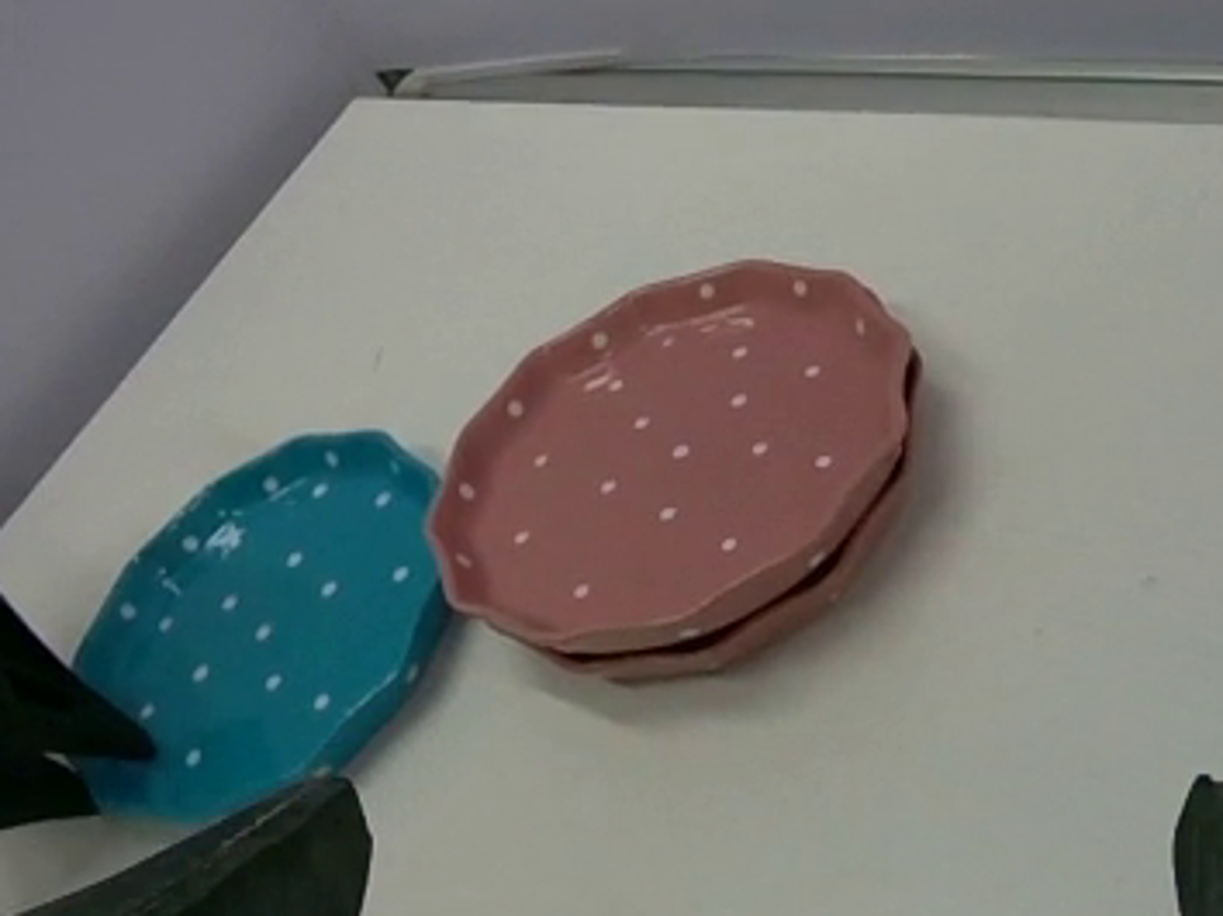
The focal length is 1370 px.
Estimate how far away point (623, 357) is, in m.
0.571
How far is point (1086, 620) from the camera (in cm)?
44.1
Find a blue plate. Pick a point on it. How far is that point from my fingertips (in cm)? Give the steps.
Where the fingertips would meet: at (762, 807), depth ≈ 14.9 cm
Blue plate: at (271, 623), depth ≈ 59.0 cm
Forward = object depth - fingertip depth = 59.0 - 14.9 = 44.1 cm
Right of the fingertips ≈ -21.3 cm
Down from the fingertips ≈ -1.8 cm
Straight-line distance = √(forward² + right² + down²) = √(44.1² + (-21.3)² + (-1.8)²) = 49.0 cm
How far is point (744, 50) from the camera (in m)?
0.721
